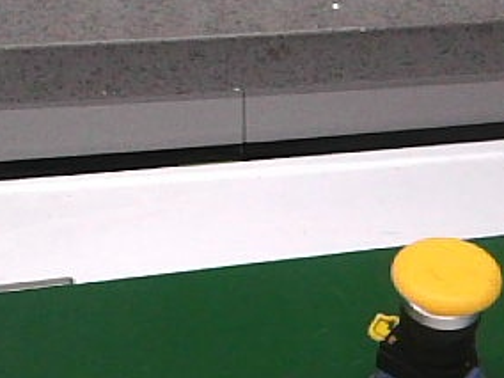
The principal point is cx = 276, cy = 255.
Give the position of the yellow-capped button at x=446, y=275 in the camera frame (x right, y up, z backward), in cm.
(5.8, -0.7, -30.0)
